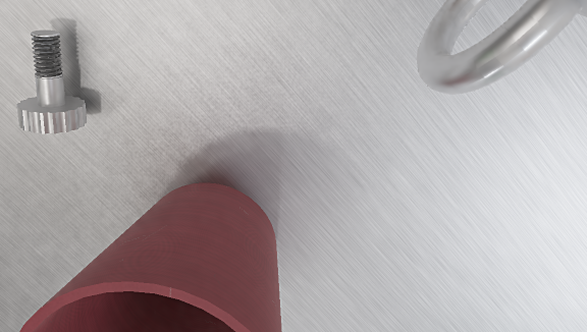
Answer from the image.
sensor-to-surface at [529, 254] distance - 25.4 cm
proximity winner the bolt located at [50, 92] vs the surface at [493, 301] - the bolt located at [50, 92]
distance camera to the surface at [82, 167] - 25.4 cm
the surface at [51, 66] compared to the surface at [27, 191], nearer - the surface at [51, 66]
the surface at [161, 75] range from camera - 23.7 cm
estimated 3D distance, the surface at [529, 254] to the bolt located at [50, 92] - 19.9 cm
